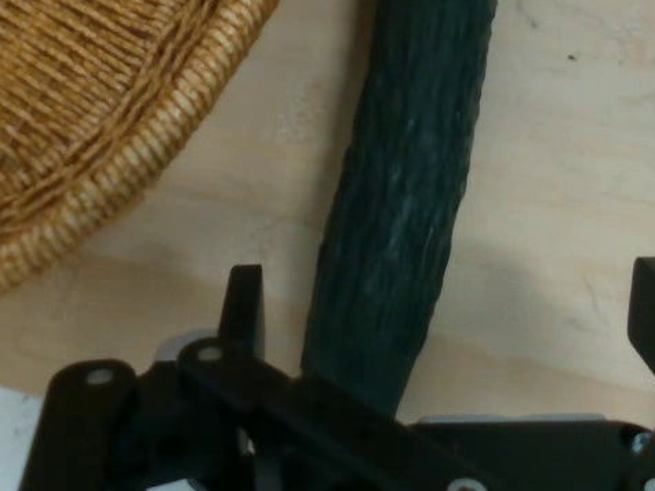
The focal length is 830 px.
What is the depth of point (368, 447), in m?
0.10
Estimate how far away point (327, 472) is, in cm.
10.7
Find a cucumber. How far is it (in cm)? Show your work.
Position in the image: (419, 137)
Edges: (355, 117), (472, 141)
Apparent size = √((472 - 355)² + (141 - 117)²) = 119 px
Physical size ≈ 3.3 cm
Distance from the camera = focal length × physical size / apparent size = 830 × 3.3 / 119 = 23.0 cm
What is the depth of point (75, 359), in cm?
24.9
